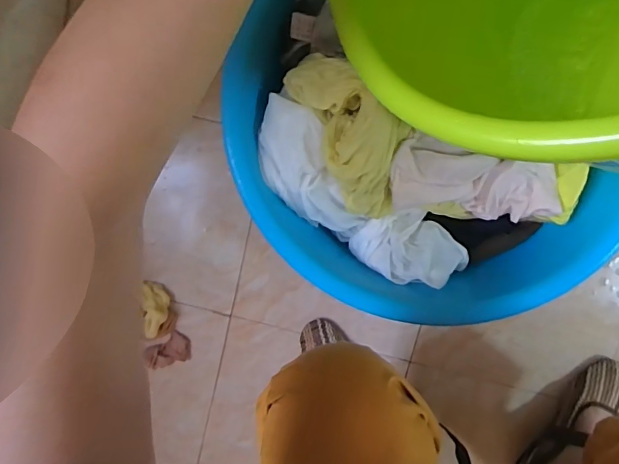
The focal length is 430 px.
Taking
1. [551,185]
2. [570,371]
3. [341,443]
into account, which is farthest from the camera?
[570,371]

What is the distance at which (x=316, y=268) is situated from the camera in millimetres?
525

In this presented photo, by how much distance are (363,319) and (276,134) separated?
1.081 feet

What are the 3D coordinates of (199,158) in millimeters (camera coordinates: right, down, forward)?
(-170, -114, 674)

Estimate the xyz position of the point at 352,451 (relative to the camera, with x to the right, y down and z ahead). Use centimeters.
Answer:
(2.9, 14.7, 29.1)

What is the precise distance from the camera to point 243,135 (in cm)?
52.0

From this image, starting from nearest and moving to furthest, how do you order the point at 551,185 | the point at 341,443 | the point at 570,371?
the point at 341,443
the point at 551,185
the point at 570,371

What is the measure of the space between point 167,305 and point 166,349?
0.077 m

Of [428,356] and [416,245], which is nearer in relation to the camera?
[416,245]

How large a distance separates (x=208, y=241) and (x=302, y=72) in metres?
0.320

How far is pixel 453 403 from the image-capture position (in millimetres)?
713

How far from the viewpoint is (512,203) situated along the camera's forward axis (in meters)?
0.496

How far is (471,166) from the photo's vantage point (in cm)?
49.2

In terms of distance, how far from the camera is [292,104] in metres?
0.515

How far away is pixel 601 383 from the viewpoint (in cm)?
65.0

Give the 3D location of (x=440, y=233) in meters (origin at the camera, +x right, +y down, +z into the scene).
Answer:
(0.164, 0.002, 0.545)

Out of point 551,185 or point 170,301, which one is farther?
point 170,301

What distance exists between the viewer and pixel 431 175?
1.603 feet

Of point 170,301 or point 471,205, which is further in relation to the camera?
point 170,301

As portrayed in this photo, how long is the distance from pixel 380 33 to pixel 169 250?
0.457 meters

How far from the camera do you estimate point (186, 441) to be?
2.412ft

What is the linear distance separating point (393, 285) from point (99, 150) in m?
0.428
